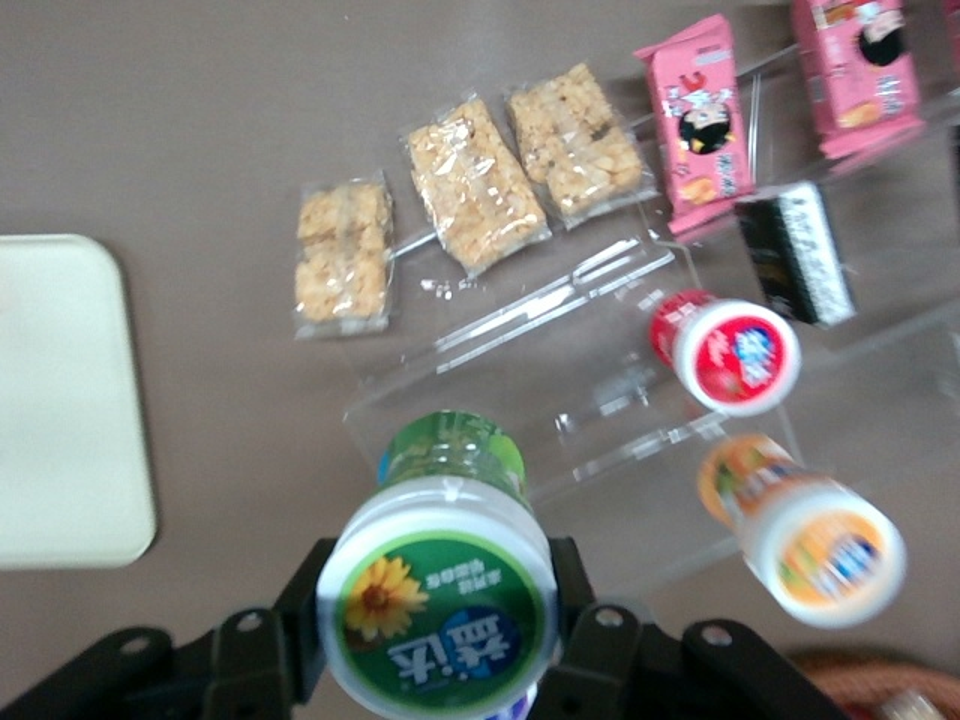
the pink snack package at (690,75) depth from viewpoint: 35 cm
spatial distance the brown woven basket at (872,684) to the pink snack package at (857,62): 47 cm
